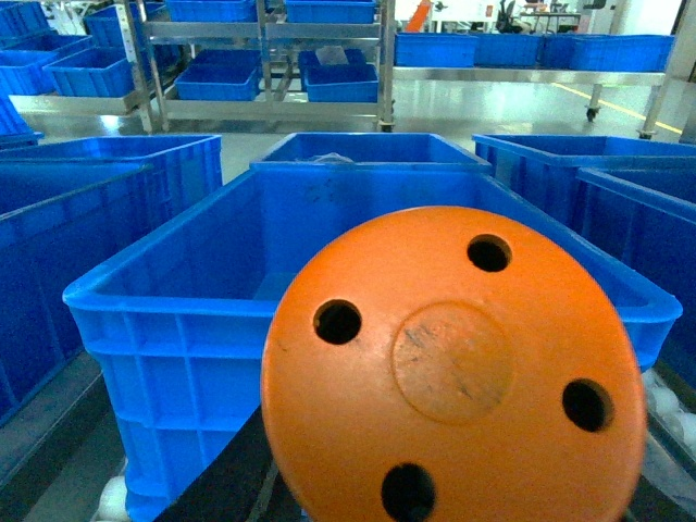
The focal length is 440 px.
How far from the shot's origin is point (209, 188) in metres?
0.954

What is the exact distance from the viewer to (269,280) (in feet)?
2.029

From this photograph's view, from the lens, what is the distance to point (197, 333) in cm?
21.8

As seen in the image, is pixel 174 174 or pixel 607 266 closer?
pixel 607 266

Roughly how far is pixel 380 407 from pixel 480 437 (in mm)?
16

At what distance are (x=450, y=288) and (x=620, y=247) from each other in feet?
1.780

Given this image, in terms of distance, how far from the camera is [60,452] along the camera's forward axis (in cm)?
33.6

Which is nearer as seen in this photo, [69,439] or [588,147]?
[69,439]

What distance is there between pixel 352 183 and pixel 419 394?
551mm

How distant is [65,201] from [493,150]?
2.554 ft

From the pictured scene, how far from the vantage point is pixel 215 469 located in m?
0.071

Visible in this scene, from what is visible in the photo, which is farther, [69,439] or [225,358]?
[69,439]

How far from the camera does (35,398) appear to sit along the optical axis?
36.1 cm

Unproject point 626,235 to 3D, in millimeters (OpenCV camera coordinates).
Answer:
(317, -42, 510)

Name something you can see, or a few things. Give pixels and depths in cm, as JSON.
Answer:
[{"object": "round orange cap", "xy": [450, 382], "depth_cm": 7.0}]

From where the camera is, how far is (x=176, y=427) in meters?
0.240

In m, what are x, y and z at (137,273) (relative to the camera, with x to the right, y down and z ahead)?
(-0.139, 0.002, 0.277)

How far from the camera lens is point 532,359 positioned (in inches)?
2.80
